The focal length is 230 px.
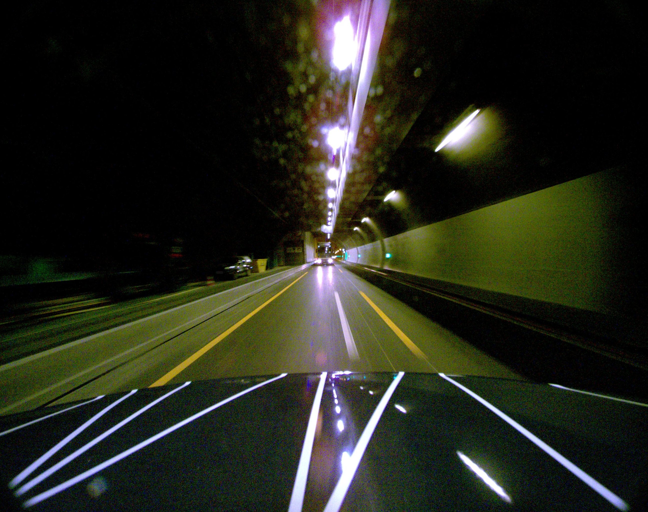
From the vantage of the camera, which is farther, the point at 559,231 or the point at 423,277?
the point at 423,277

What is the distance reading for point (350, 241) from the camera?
1926 inches

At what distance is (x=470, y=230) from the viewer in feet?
30.7

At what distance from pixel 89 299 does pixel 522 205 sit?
14.4 metres

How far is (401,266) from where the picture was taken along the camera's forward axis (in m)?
17.9

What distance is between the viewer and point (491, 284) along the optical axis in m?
8.06

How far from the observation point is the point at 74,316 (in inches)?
272

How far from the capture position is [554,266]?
5968 millimetres

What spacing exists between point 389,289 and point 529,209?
5.75 m

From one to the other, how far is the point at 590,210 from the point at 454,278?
222 inches

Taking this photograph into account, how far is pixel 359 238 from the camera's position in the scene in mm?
35816

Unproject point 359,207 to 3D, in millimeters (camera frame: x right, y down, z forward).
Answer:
(3297, -4865, 21802)

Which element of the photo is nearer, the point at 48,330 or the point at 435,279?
the point at 48,330

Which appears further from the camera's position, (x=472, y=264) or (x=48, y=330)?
(x=472, y=264)

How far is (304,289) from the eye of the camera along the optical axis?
1145cm

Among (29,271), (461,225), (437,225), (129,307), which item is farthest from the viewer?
(437,225)

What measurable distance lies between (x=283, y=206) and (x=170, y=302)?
19.5m

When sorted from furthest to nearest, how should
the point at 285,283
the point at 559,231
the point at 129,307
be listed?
the point at 285,283
the point at 129,307
the point at 559,231

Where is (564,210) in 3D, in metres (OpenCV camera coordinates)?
(5.92, -1.18, 5.64)

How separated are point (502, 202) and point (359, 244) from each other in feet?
107

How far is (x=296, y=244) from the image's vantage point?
45.2m

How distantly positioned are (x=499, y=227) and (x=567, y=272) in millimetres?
2615

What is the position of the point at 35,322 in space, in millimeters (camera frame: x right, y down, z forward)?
(-8182, 1797, 6417)
